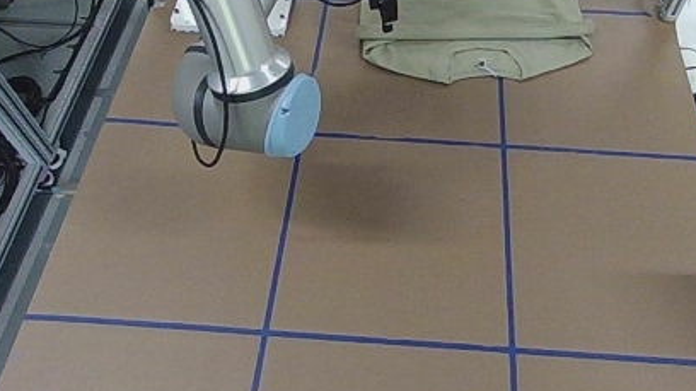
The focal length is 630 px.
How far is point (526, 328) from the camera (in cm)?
102.8
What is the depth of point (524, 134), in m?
1.258
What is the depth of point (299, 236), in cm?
112.1
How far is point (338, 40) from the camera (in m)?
1.401
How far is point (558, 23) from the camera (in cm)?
140.5
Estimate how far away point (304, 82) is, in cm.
84.4
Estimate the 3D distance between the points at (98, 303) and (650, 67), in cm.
117.6
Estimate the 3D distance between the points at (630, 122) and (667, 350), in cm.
46.5
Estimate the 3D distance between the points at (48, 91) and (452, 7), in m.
1.574
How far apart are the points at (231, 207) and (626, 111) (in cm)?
80.8
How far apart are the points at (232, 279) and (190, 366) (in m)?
0.154
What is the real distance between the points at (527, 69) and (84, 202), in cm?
91.7
